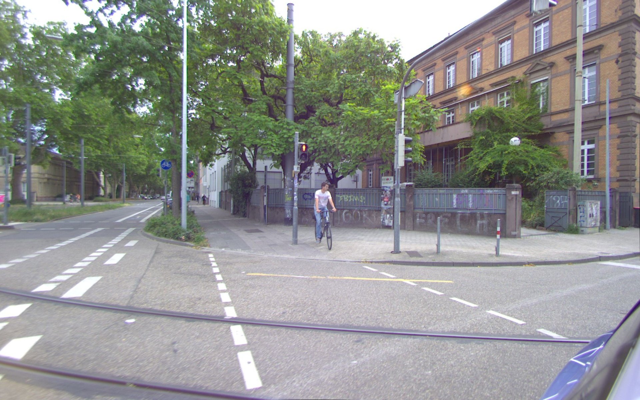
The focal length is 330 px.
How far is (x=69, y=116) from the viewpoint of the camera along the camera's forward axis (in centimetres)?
3748

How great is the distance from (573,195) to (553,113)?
33.0 ft

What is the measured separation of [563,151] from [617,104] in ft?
11.5

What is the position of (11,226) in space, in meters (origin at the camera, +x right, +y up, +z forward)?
(-14.49, -1.41, 15.74)

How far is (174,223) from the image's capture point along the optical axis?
13.5 m

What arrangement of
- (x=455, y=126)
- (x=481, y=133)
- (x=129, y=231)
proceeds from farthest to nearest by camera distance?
(x=455, y=126) > (x=481, y=133) > (x=129, y=231)

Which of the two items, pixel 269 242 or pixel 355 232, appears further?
pixel 355 232

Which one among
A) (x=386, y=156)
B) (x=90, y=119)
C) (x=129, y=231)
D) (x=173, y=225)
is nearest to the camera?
(x=386, y=156)

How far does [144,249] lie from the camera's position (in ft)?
31.8

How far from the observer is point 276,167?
15.0 m

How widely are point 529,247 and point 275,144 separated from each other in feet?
33.1

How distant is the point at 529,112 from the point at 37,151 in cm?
5572

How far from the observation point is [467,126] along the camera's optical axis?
24.6m

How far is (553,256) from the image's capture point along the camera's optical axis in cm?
898

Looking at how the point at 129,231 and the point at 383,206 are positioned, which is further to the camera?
the point at 129,231

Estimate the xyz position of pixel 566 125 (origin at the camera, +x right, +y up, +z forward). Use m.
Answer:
(15.85, 4.28, 20.89)

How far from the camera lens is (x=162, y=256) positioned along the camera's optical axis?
8.68 meters

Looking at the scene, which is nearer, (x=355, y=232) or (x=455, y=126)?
(x=355, y=232)

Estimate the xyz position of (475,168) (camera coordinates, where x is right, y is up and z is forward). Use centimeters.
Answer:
(1059, 178, 2191)

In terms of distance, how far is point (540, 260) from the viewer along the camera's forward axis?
8467 mm

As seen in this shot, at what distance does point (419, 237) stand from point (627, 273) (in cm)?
550

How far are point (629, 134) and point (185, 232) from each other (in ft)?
75.1

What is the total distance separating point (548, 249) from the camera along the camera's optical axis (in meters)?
9.92
